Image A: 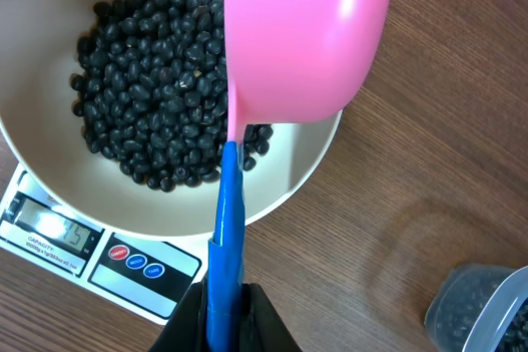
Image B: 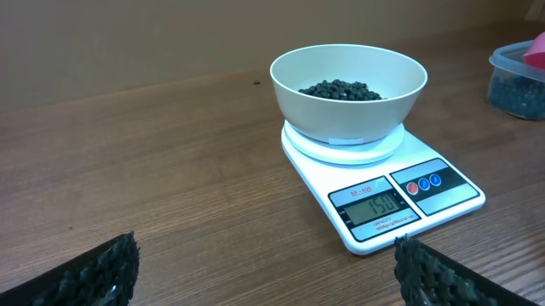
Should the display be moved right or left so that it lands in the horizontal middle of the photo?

left

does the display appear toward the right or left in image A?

left

